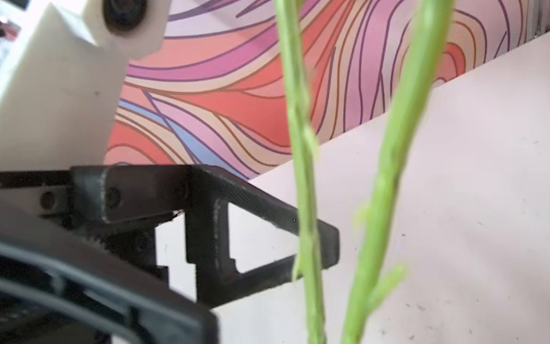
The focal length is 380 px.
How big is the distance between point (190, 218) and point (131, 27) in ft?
0.280

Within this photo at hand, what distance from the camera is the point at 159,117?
545 mm

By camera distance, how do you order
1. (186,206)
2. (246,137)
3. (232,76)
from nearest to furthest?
(186,206) < (232,76) < (246,137)

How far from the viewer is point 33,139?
0.474 ft

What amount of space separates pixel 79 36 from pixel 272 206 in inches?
3.56

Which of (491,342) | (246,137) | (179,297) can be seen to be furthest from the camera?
(246,137)

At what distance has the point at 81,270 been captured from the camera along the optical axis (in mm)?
75

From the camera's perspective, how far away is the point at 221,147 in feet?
1.922

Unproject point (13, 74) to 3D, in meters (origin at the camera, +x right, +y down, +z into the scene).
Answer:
(-0.080, -0.028, 0.132)

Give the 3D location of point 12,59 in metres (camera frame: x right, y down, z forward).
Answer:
(-0.080, -0.033, 0.132)

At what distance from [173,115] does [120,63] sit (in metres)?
0.399

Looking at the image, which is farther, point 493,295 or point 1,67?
point 493,295

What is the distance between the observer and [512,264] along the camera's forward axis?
30.8cm

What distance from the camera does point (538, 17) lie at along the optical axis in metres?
0.566

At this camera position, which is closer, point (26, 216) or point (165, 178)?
point (26, 216)

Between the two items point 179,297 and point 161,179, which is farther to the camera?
point 161,179

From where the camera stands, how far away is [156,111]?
0.541m

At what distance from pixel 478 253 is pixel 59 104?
334 mm

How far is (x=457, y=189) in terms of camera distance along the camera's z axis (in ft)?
1.278

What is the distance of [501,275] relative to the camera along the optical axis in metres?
0.306

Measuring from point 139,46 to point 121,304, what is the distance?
0.329 ft

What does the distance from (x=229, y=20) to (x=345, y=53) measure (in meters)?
0.168

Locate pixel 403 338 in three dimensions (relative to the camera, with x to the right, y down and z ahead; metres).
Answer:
(0.108, 0.132, 0.304)
